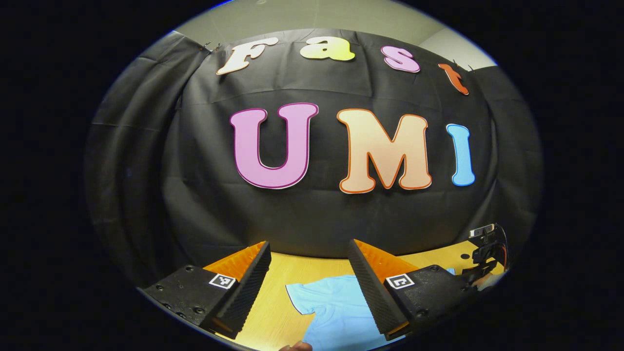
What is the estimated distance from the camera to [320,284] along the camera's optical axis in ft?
1.203

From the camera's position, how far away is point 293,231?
0.510 meters

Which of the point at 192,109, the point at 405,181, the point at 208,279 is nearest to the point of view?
the point at 208,279

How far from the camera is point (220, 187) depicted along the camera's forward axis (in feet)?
1.690

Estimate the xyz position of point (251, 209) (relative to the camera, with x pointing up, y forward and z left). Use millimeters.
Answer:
(-127, 513, 214)

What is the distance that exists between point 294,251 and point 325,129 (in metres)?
0.507

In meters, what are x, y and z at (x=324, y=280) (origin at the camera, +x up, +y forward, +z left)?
(-0.364, 0.387, -0.040)

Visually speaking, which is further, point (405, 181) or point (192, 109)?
point (192, 109)

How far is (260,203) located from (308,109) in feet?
1.253

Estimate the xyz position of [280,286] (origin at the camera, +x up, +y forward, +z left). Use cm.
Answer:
(-37.6, 35.7, 9.4)

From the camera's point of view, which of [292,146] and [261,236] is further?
[261,236]

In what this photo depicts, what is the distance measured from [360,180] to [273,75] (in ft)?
1.927

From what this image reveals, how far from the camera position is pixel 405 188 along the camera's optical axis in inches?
17.40

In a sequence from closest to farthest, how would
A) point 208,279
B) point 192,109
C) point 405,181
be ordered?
point 208,279 → point 405,181 → point 192,109

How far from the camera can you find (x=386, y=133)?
44.0 cm

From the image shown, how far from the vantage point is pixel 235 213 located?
52.5 cm

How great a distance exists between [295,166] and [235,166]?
218 millimetres

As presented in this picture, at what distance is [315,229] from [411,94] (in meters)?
0.695

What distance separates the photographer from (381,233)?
475 mm

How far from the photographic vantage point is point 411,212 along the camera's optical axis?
1.474 feet

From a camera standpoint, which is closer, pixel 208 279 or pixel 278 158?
pixel 208 279

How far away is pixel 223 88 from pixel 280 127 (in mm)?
435

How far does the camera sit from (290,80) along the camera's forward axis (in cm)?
49.5
